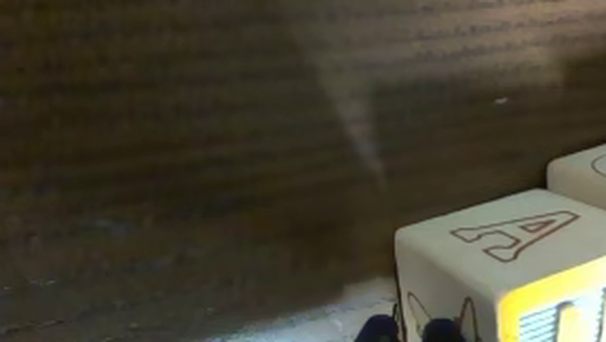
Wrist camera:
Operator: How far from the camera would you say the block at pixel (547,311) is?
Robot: 8.5 cm
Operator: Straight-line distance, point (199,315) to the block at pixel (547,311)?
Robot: 4.9 cm
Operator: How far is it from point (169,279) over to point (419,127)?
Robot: 4.3 cm
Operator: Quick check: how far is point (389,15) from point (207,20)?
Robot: 2.7 cm
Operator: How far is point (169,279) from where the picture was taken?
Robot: 10.0 cm
